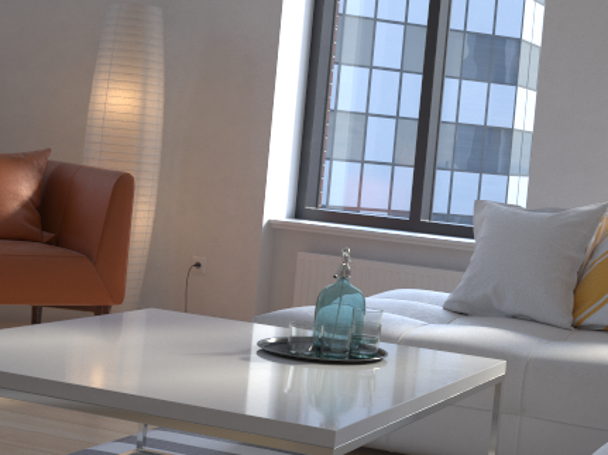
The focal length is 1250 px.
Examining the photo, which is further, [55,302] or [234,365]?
[55,302]

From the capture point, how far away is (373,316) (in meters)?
3.11

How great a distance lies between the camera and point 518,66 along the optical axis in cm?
599

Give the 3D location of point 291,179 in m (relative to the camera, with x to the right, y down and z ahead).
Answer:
(-0.06, -0.24, 6.31)

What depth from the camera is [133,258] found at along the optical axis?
230 inches

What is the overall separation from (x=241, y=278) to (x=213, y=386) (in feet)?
11.5

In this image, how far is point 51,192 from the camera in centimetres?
552

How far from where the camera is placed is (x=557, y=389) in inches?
142

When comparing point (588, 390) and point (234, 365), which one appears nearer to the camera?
point (234, 365)

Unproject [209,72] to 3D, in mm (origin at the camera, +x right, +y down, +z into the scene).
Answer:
(-461, -764, 6198)

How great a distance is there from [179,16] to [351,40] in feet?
2.85

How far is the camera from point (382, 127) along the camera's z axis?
6.30 meters

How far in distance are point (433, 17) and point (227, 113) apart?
1110 millimetres

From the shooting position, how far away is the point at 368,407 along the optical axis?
2528 mm

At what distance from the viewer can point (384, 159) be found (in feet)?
20.7

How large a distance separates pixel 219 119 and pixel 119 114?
596mm

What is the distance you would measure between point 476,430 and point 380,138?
2.82 metres

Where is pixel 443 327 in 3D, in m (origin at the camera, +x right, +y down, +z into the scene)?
(0.44, 0.32, 3.96)

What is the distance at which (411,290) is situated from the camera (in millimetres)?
4874

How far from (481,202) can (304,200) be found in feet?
5.93

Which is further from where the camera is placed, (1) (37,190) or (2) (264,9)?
(2) (264,9)

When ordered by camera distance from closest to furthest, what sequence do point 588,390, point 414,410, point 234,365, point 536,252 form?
point 414,410 < point 234,365 < point 588,390 < point 536,252

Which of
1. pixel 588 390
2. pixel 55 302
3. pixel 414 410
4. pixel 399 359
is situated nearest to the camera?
pixel 414 410
